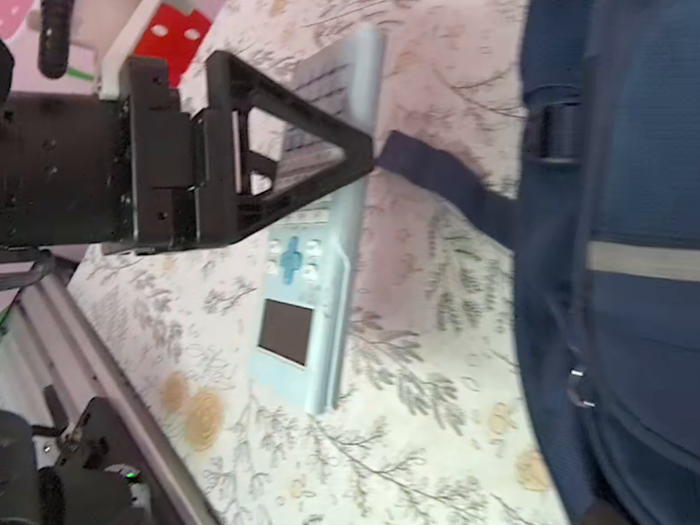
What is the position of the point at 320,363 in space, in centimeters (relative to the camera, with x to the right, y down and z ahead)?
(-1.1, 3.5, 24.2)

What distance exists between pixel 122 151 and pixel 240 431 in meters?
0.254

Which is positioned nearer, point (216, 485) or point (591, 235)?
point (591, 235)

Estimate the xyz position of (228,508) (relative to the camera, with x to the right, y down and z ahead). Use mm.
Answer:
(-74, 140, 400)

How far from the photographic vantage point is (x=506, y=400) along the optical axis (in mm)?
307

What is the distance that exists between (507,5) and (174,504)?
0.369 metres

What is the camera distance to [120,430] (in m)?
0.474

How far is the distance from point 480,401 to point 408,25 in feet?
0.809

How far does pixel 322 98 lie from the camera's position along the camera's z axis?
0.228m

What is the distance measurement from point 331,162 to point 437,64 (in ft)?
0.681

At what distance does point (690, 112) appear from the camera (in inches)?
7.76

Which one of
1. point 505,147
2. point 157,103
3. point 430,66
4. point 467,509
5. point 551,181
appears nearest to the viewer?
point 157,103

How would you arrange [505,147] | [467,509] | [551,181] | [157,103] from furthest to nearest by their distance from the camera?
[505,147] > [467,509] > [551,181] > [157,103]

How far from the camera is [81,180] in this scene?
192 mm

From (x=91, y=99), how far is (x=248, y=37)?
36.8 cm

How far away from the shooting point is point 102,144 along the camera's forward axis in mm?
194

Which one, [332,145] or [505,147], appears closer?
[332,145]

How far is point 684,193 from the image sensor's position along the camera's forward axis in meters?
0.192

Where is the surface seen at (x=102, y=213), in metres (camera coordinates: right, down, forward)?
(-0.078, -0.016, 0.197)

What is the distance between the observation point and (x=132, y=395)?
0.496 metres

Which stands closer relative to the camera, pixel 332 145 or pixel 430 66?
pixel 332 145

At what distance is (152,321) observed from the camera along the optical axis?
19.89 inches

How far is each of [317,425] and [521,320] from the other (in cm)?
16.1
